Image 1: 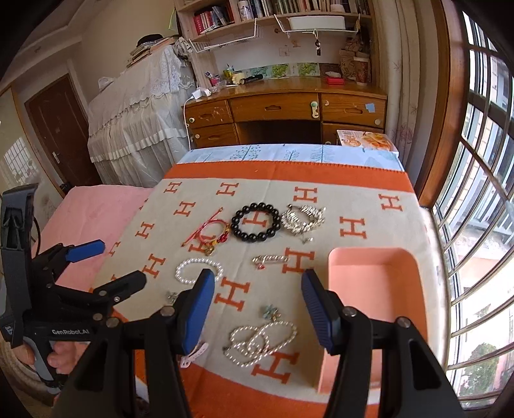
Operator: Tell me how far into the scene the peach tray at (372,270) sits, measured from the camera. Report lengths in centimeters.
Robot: 24.4
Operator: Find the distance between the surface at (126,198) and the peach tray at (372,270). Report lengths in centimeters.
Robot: 97.8
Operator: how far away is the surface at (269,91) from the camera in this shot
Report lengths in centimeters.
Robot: 84.4
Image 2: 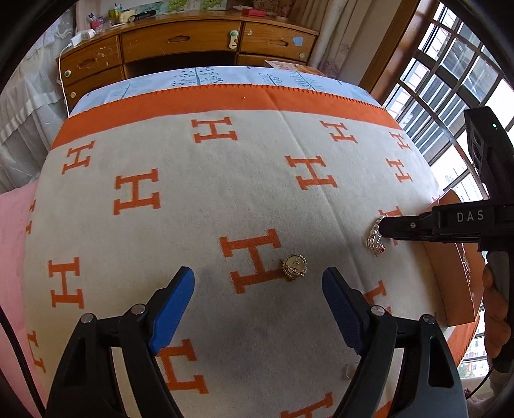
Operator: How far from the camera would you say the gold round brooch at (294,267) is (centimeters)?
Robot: 14.4
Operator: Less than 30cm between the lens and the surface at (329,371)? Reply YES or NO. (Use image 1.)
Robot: YES
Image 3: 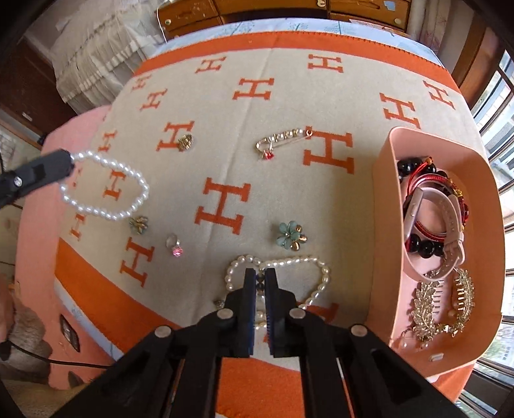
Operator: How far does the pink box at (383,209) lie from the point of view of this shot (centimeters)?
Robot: 12.5
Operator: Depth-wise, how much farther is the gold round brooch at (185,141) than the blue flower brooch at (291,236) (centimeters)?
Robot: 5.3
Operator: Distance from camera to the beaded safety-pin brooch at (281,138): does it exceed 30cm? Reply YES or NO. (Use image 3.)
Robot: NO
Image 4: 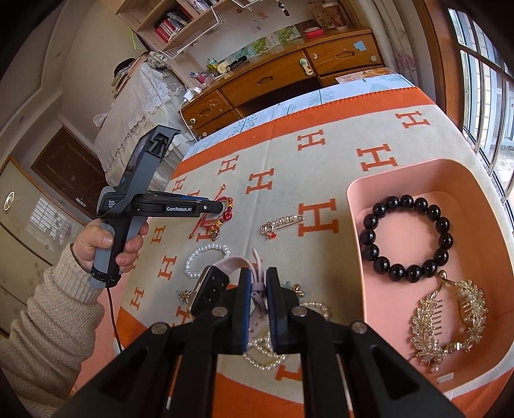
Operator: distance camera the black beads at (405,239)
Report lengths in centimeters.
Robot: 13.9
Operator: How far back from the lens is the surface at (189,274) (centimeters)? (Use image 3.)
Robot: 16.3
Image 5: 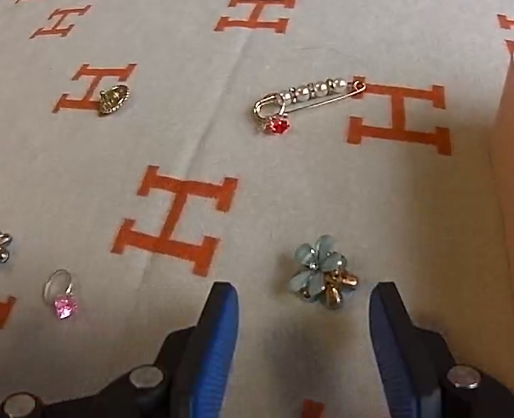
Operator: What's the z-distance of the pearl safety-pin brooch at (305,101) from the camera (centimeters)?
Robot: 20.0
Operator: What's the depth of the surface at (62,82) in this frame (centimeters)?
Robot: 25.1
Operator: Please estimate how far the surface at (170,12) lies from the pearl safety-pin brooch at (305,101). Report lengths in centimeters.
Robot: 13.9
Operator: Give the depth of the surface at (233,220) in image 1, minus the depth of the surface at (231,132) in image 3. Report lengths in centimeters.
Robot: 15.7
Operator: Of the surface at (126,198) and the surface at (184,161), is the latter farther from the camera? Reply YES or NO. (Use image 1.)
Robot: NO
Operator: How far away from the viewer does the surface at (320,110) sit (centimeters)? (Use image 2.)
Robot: 26.3
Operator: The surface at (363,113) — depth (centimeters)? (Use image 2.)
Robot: 30.0
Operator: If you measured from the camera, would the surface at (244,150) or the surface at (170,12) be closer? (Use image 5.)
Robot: surface at (244,150)
